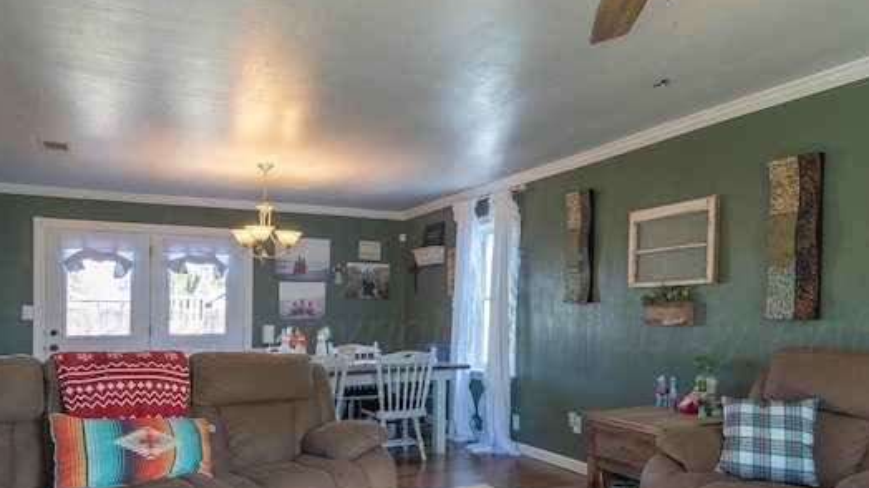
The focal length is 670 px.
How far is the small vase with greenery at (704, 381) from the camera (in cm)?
366.8
